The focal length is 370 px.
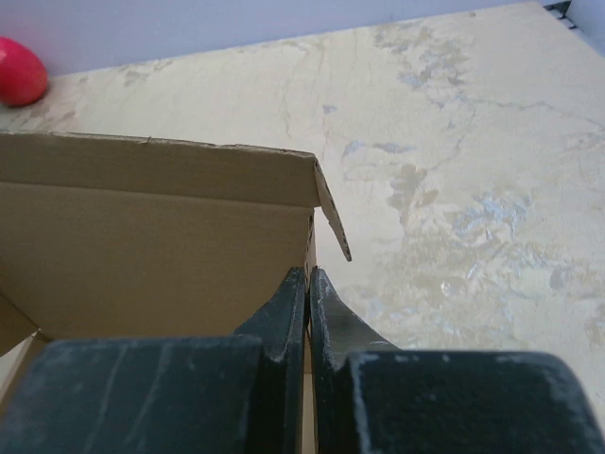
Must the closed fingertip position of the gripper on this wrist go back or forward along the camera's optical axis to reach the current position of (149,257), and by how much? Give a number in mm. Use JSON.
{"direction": "forward", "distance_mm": 31}

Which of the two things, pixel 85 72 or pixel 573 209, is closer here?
pixel 573 209

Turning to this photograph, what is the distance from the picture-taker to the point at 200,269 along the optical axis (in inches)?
7.15

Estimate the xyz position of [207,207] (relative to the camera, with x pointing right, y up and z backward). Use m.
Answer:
(-0.042, 0.010, -0.152)

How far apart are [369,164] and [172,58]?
1.143 ft

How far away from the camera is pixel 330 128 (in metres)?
0.404

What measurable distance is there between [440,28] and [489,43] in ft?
0.231

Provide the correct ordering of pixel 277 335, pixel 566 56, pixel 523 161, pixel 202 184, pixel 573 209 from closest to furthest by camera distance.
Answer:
pixel 277 335
pixel 202 184
pixel 573 209
pixel 523 161
pixel 566 56

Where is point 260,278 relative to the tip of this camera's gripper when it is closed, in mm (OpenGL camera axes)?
(-23, -4, -32)

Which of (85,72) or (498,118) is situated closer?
(498,118)

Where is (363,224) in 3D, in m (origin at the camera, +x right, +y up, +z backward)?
(0.047, 0.007, -0.325)

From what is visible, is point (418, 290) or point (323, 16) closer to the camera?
point (418, 290)

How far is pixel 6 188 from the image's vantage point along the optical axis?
6.14 inches

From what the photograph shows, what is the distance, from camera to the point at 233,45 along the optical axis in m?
0.528

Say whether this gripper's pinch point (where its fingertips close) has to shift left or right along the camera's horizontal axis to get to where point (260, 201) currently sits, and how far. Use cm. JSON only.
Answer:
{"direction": "left", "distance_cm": 1.8}

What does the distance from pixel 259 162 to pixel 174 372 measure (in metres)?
0.108

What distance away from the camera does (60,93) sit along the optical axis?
495 millimetres

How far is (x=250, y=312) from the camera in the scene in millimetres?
204

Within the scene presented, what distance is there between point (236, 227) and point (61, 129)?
413 mm

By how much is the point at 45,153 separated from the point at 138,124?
33.2 centimetres

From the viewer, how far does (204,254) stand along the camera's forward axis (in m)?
0.174

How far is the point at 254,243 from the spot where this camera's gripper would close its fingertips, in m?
0.030

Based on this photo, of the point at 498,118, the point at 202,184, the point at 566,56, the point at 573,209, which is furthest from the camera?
the point at 566,56

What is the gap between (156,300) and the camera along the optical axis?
0.207 metres

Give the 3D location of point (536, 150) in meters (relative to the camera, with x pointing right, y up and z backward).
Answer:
(0.221, 0.080, -0.359)

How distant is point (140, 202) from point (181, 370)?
138 mm

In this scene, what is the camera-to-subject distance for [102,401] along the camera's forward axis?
1.20 inches
